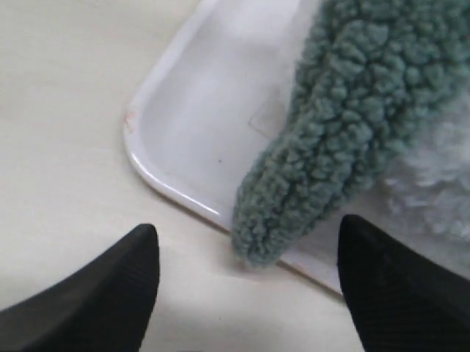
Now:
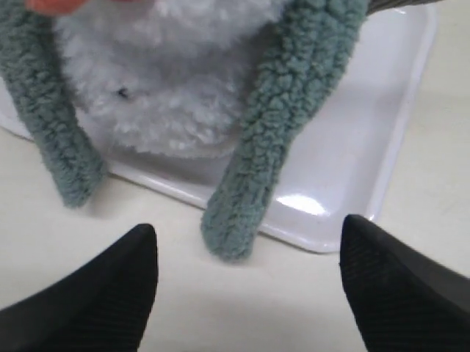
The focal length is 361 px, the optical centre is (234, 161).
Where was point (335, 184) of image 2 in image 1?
out of view
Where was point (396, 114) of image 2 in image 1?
out of view
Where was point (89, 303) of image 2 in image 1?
on the gripper
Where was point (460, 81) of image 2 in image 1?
out of view
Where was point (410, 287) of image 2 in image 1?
on the gripper
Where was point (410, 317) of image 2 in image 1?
on the gripper
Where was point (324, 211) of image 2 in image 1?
out of view
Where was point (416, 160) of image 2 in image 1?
out of view
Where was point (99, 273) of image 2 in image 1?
on the gripper
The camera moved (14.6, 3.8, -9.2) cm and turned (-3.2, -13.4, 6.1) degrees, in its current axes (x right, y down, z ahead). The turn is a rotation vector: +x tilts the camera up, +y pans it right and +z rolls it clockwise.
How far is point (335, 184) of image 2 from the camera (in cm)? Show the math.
In image 1: out of view, so can't triangulate
Estimated depth ~ 22.9 cm
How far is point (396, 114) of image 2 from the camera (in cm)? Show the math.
In image 1: out of view, so can't triangulate
Estimated depth ~ 24.1 cm
